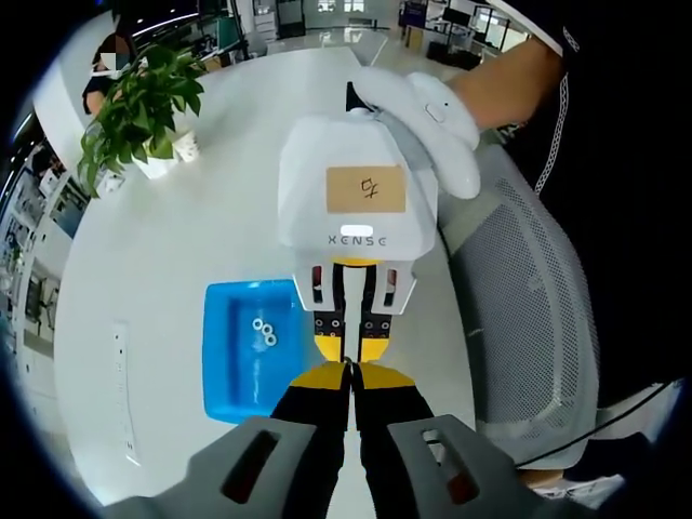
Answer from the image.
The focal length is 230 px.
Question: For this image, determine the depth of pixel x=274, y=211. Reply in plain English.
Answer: Around 35.9 cm.

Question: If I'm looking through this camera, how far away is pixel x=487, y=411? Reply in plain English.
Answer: Estimated at 22.4 cm.

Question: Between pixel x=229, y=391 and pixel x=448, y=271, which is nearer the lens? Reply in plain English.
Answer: Going with pixel x=229, y=391.

